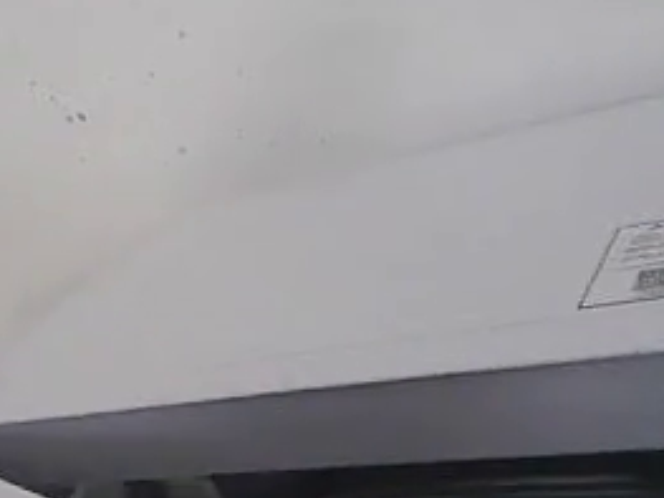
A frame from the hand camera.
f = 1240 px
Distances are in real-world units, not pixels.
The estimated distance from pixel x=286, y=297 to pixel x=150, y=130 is 264 millimetres.
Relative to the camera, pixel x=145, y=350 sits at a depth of 473 millimetres.
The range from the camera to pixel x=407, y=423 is 377 millimetres.
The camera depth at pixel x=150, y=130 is 711 millimetres.
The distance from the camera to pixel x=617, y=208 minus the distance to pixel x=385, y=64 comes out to -184 millimetres.
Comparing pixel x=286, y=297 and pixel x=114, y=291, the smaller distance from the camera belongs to pixel x=286, y=297.
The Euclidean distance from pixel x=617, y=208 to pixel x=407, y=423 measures 128 millimetres.
